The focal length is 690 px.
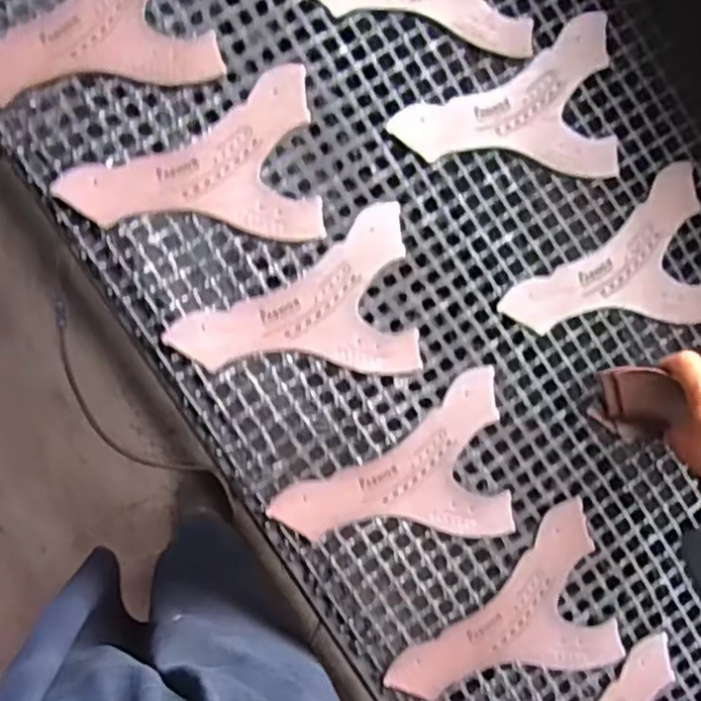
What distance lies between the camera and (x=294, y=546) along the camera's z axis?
1.797 ft

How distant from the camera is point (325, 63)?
62.5 cm

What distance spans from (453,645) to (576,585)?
121mm

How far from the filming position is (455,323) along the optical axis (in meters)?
0.609

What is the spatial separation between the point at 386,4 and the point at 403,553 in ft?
1.522

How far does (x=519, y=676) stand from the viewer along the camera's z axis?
562mm

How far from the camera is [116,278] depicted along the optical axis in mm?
553

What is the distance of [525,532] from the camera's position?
584mm

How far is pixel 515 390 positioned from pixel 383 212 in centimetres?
19.1

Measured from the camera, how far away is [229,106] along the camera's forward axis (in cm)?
60.3

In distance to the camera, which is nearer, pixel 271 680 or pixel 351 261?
pixel 271 680

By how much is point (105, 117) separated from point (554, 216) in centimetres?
38.7

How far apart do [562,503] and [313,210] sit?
33.1cm

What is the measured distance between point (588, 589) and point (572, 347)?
0.215 m

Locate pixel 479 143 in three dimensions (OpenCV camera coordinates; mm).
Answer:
(112, -171, 643)

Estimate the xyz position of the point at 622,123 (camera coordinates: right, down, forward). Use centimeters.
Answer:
(24.2, -19.3, 66.7)

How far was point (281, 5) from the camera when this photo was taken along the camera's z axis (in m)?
0.620

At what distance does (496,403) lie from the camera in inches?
23.78

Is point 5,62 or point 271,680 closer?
point 271,680

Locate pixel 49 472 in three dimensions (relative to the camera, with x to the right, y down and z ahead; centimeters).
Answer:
(-54.2, 22.8, 120.0)
